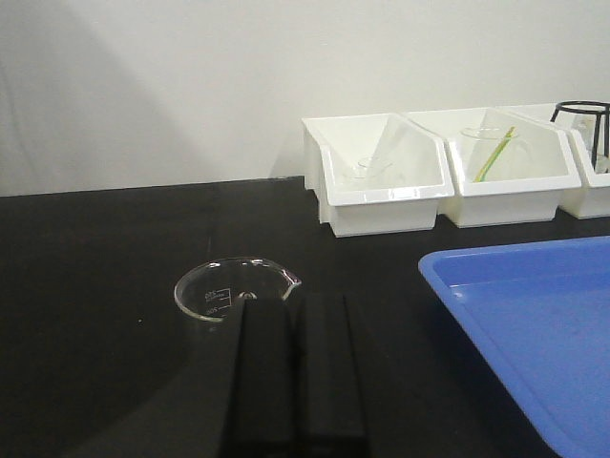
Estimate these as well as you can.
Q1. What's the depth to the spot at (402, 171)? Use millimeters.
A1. Measured from the camera, the spot at (402, 171) is 664 mm away.

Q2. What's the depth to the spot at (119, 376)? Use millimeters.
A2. Measured from the camera, the spot at (119, 376) is 378 mm away.

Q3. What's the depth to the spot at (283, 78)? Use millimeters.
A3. Measured from the camera, the spot at (283, 78) is 760 mm away.

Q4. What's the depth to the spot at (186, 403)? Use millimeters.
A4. Measured from the camera, the spot at (186, 403) is 74 mm away.

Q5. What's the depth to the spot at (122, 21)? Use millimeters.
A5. Measured from the camera, the spot at (122, 21) is 693 mm away.

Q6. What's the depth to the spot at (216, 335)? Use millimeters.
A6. Measured from the camera, the spot at (216, 335) is 97 mm away.

